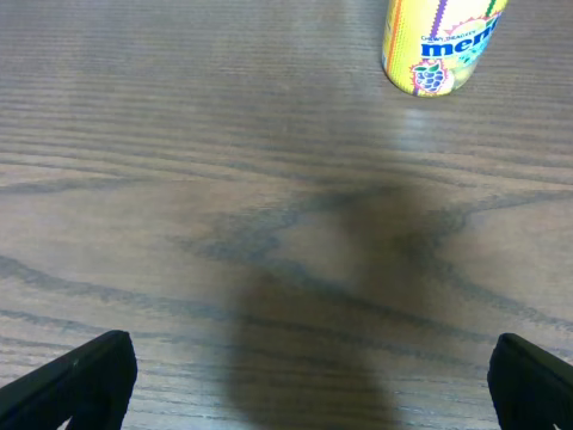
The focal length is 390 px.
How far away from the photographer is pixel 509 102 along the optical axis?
0.222 meters

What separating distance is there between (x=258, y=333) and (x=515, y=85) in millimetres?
207

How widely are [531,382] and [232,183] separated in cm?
17.7

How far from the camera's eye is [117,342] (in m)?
0.093

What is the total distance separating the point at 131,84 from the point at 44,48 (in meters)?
0.075

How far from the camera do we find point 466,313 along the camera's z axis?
184mm

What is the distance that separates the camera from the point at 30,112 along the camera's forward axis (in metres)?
0.255

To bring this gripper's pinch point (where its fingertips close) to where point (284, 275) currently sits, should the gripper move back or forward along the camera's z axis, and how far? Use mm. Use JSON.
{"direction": "forward", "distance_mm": 106}

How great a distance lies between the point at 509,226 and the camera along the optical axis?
19.6 centimetres

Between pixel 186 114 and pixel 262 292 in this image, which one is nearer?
pixel 262 292

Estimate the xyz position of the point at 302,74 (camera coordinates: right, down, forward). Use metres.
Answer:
(0.010, -0.088, 0.244)

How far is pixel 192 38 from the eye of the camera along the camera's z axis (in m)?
0.264

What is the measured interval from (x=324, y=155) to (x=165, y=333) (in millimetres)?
127

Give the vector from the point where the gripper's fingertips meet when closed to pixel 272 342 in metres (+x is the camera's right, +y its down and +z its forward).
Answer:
(-0.011, 0.029, 0.095)

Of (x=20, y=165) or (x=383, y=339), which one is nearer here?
(x=383, y=339)

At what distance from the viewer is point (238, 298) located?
0.200 meters

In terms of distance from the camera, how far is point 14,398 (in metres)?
0.065

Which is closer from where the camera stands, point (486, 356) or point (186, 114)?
point (486, 356)

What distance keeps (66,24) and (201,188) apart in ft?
0.559

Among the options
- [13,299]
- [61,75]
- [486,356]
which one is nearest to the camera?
[486,356]

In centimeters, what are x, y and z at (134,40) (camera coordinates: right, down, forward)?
(-10.4, -11.9, 26.9)

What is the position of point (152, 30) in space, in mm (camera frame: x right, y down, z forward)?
(-92, -127, 270)

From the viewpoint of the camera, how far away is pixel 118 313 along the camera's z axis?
204mm

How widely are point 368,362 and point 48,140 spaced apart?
8.99 inches

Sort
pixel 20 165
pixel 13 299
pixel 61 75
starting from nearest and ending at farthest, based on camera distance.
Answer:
pixel 13 299, pixel 20 165, pixel 61 75

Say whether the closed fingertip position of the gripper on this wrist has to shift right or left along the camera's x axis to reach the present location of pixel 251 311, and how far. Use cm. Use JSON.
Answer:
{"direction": "left", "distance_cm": 2.2}

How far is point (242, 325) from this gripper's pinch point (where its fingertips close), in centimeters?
10.5
